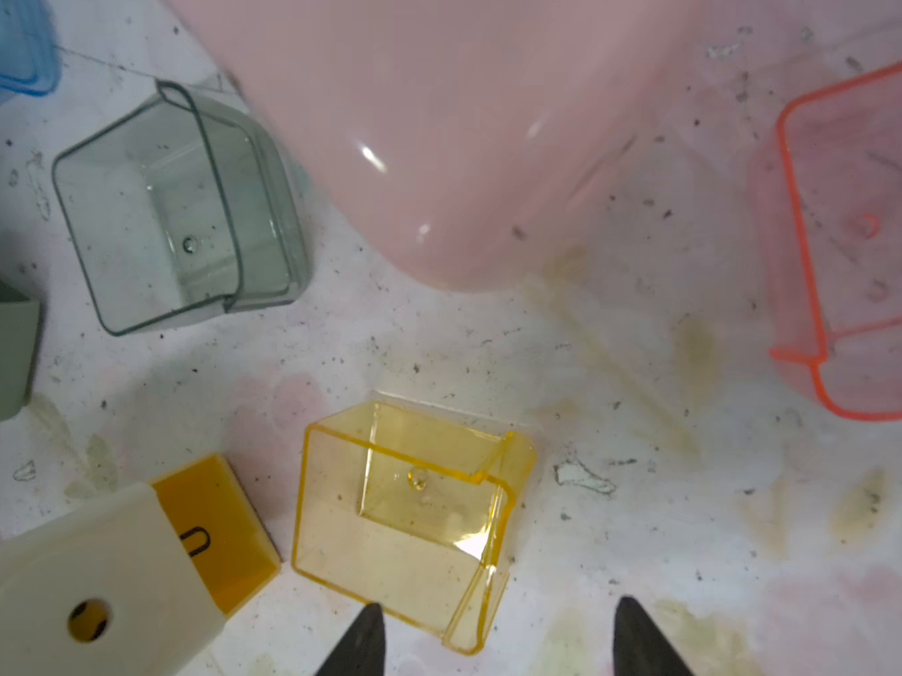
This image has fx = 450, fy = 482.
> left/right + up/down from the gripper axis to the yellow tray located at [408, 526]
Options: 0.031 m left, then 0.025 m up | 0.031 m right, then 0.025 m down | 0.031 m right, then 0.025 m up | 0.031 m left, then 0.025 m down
0.031 m left, then 0.025 m down
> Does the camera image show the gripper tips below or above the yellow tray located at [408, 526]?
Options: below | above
below
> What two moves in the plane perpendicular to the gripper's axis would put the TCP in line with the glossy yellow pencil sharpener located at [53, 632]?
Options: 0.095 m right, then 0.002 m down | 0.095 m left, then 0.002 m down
0.095 m left, then 0.002 m down
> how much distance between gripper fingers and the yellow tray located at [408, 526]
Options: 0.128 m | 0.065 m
0.065 m
